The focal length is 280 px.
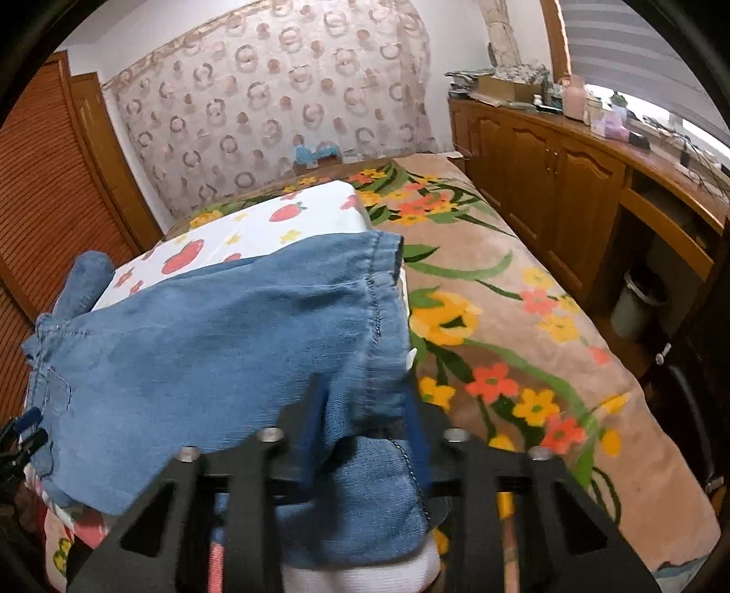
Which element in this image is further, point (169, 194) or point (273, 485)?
point (169, 194)

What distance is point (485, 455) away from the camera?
0.066 meters

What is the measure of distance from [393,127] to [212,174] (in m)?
1.478

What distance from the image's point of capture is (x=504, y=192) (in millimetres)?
1388

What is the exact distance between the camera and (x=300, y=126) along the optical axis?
5.810 feet

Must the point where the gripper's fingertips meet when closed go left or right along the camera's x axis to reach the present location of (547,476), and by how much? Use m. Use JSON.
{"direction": "right", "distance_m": 0.049}

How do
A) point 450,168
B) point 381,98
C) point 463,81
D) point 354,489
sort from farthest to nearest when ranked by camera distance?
point 381,98
point 463,81
point 450,168
point 354,489

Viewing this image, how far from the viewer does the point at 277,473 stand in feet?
0.209

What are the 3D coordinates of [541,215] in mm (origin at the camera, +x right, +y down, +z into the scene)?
(878, -480, 1114)

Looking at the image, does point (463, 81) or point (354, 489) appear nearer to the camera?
point (354, 489)

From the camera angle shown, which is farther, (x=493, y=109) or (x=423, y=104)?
(x=423, y=104)

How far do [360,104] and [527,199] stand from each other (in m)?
1.360

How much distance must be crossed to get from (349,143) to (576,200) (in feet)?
5.406

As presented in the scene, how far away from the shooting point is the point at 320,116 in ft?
5.680

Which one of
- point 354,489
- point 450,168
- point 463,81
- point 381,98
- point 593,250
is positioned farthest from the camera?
point 381,98

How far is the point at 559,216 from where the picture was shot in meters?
0.980

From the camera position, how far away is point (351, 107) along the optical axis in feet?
5.561

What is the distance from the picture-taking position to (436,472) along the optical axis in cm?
6.4

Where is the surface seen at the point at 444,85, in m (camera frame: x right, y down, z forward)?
(0.640, -1.715, 1.553)

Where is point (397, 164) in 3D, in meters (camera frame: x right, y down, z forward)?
(0.181, -0.709, 1.211)

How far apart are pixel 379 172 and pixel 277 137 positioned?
1189mm

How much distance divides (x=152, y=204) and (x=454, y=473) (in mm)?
2711

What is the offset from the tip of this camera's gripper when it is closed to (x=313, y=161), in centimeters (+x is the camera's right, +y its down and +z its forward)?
(-31.9, -111.7, 166.3)

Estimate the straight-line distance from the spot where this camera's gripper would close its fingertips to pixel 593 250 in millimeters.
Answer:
1194

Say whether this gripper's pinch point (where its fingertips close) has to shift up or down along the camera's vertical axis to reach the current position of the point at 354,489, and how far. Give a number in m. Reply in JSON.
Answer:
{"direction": "down", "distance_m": 0.033}

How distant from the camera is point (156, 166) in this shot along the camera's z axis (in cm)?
172.8

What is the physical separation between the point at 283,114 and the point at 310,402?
226.4cm
